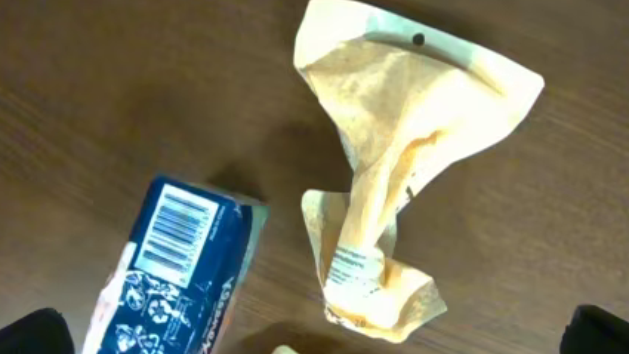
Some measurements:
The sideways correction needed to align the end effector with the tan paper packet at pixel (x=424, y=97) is 5 cm right.
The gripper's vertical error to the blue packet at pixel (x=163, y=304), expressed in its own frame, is 10 cm down.
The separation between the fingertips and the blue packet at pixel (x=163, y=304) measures 17 cm.
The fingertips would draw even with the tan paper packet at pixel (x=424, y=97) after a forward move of 19 cm.
